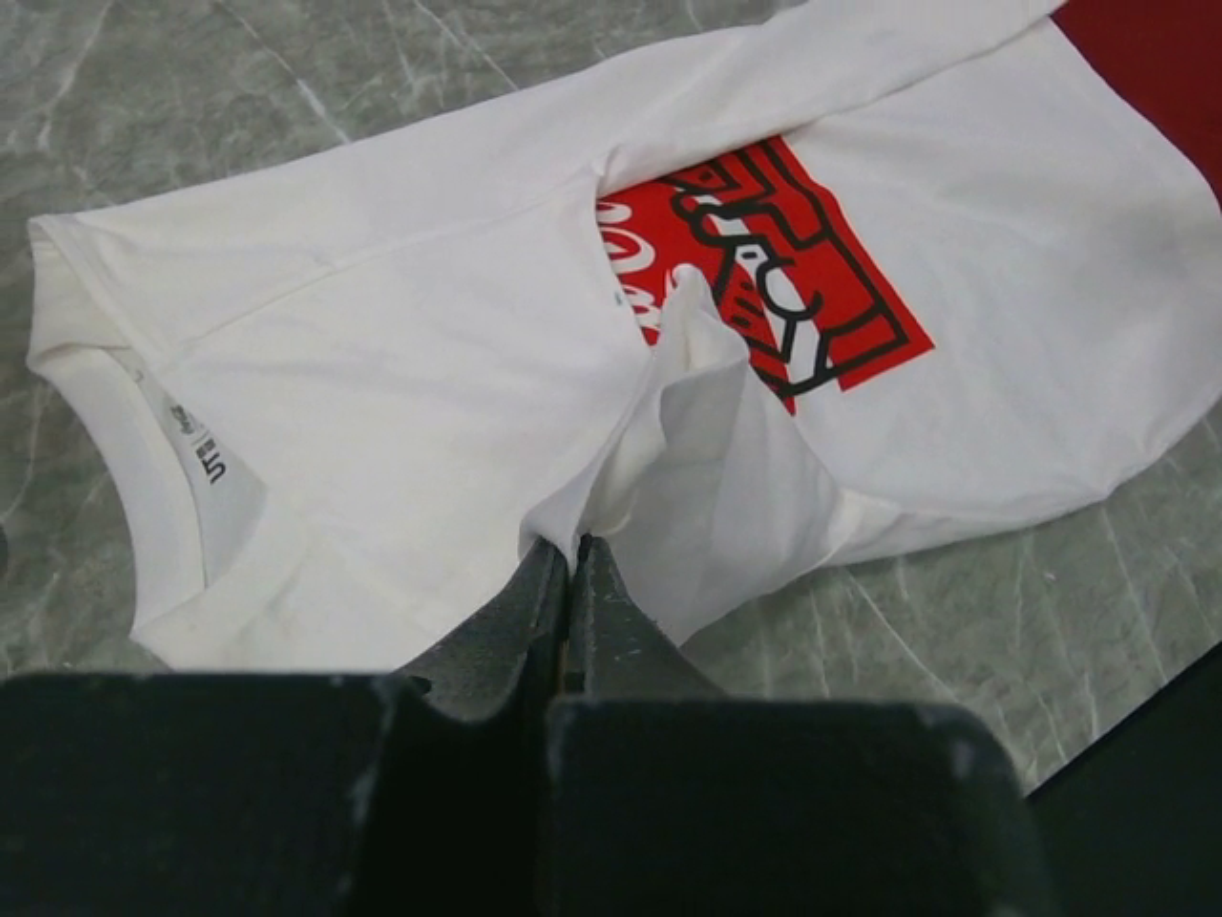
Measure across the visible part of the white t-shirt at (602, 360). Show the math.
Real size ≈ 63.7 cm
Opposite edges: (122, 496), (1208, 190)
Size in the image = √((1208 - 122)² + (496 - 190)²) = 1128 px
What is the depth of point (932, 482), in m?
0.399
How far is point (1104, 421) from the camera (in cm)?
42.8
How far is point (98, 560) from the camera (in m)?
0.335
